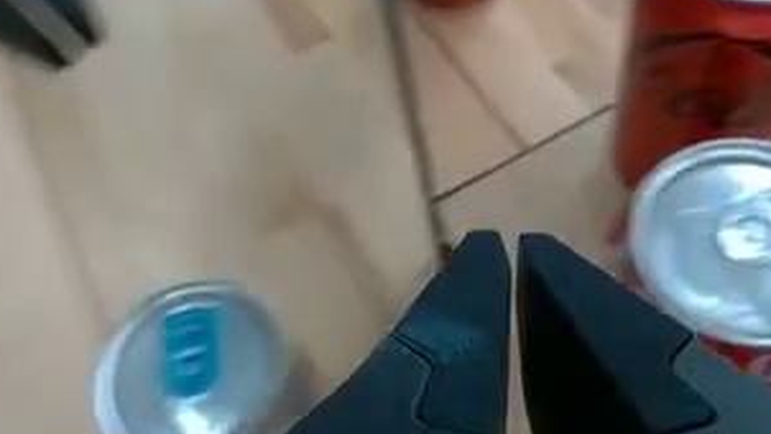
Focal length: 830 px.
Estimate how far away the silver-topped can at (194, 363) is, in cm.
22.8
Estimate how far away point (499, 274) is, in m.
0.090
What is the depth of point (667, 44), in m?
0.259
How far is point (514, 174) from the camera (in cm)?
35.2
